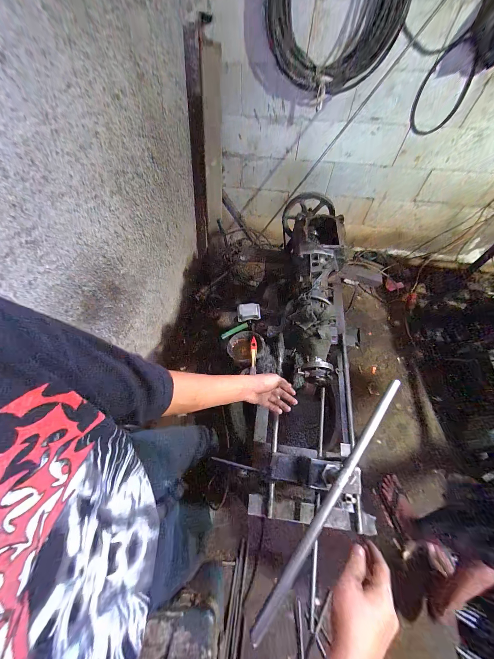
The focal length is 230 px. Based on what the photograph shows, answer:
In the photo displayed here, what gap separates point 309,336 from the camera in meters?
0.691

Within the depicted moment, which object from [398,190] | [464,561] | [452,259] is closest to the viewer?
[464,561]

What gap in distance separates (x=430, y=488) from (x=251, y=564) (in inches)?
35.94

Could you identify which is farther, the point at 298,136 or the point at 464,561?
the point at 298,136

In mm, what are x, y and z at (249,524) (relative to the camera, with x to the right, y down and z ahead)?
(11, 929, 1091)

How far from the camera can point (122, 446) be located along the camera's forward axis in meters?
0.309

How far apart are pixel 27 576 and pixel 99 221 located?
88.6 centimetres

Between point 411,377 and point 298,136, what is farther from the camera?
point 411,377

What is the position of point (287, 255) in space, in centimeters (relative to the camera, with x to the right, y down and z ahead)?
(19.9, -36.0, 111.7)

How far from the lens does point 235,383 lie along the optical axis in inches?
19.65

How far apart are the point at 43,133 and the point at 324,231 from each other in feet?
2.941

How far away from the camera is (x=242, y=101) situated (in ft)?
3.714

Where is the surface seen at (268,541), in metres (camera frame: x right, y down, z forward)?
(0.099, 0.967, 1.046)

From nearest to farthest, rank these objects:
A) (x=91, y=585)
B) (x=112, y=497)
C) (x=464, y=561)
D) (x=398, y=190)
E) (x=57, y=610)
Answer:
1. (x=57, y=610)
2. (x=91, y=585)
3. (x=112, y=497)
4. (x=464, y=561)
5. (x=398, y=190)

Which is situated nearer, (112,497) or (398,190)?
(112,497)

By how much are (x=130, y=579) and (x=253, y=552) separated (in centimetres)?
105.5

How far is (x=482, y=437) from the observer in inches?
43.22

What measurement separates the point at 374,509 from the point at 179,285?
164.7 cm

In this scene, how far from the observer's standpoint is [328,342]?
2.246 ft

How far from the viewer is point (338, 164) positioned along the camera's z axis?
4.648 ft

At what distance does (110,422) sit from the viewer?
0.960 ft

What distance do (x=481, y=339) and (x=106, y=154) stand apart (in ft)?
6.279

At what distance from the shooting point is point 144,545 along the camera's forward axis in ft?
0.974
